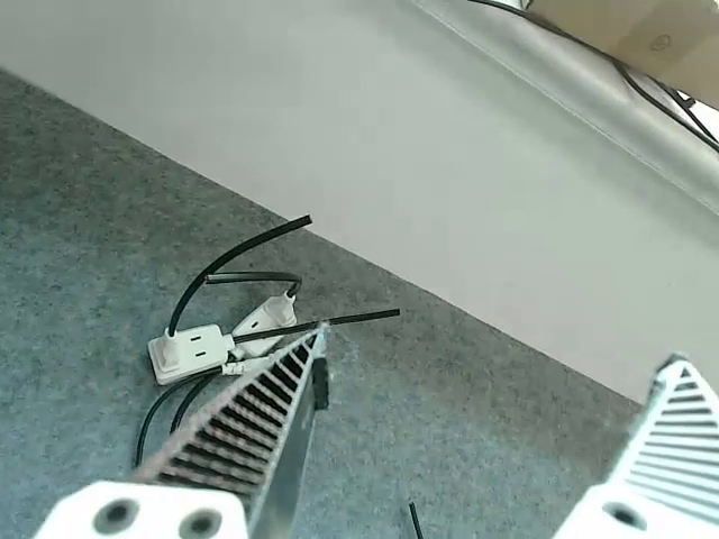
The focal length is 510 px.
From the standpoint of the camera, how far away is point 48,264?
358mm

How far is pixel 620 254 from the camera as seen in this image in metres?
0.415

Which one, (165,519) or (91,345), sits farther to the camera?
(91,345)

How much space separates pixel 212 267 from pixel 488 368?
1.066 ft

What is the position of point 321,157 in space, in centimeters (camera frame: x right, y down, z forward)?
(-3.0, -9.0, 41.1)

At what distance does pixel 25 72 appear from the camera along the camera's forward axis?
41.8 centimetres

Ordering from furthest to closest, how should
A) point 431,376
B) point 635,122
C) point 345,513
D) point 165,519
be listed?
point 431,376 > point 345,513 > point 635,122 > point 165,519

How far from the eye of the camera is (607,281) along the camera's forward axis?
1.454ft

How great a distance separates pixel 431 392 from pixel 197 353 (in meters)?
0.214

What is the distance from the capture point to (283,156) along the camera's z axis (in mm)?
421

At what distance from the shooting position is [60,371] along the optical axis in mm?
327

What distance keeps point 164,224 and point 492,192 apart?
26.6cm

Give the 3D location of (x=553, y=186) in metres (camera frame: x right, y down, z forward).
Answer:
(0.144, -0.061, 0.377)

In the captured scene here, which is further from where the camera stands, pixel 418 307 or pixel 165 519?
pixel 418 307

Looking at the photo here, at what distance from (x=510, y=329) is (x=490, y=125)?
0.252 metres

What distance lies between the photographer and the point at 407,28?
308 millimetres

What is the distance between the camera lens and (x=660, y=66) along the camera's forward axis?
11.60 inches

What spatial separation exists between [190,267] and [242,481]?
1.137 ft

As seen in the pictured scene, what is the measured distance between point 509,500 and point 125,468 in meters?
0.309

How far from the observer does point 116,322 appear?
360 millimetres

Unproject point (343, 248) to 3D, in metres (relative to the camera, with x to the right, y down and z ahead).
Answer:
(-0.016, -0.020, 0.495)

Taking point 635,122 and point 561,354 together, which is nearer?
point 635,122

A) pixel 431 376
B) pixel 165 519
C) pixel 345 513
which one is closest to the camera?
pixel 165 519
